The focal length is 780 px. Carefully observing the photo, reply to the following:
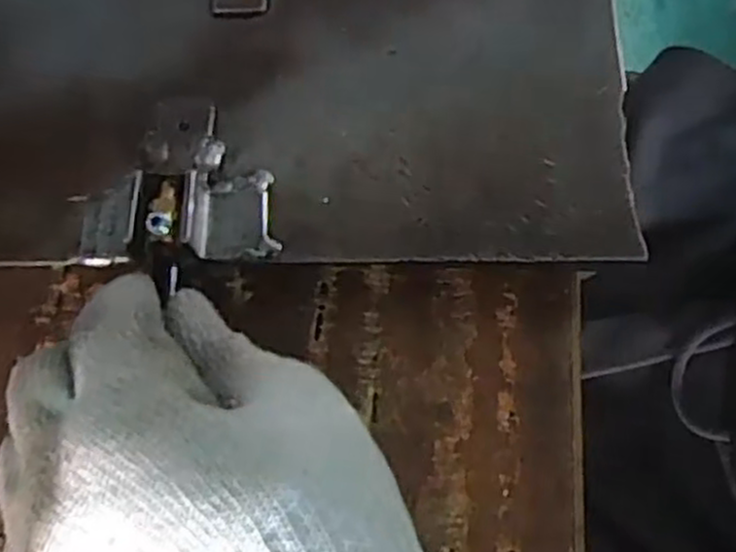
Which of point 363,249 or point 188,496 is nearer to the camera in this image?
point 188,496

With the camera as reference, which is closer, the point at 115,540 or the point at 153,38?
the point at 115,540

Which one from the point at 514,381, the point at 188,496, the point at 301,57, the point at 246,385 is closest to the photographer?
the point at 188,496

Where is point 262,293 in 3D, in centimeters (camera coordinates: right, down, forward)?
(-3.8, 0.7, 28.8)

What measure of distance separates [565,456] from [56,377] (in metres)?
0.16

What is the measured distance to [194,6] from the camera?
30.9cm

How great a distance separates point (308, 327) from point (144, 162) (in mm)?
85

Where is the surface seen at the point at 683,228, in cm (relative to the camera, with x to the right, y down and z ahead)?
(18.8, -2.8, 45.8)

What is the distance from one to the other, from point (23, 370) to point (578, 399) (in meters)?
0.18

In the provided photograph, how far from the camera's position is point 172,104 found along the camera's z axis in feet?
0.96

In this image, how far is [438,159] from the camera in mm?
282

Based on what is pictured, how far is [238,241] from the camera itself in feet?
0.90

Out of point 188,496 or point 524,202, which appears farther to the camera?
point 524,202

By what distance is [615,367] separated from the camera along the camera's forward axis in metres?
0.45

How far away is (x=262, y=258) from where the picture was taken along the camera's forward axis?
273 mm

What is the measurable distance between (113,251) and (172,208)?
2.8 cm

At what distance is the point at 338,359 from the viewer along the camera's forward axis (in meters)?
0.28

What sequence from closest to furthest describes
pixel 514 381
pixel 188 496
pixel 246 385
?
1. pixel 188 496
2. pixel 246 385
3. pixel 514 381

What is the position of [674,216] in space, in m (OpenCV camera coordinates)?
(0.184, -0.036, 0.461)

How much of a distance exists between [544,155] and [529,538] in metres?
0.13

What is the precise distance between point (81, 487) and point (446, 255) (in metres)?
0.14

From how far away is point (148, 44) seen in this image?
1.007 ft

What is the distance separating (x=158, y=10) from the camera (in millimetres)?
310
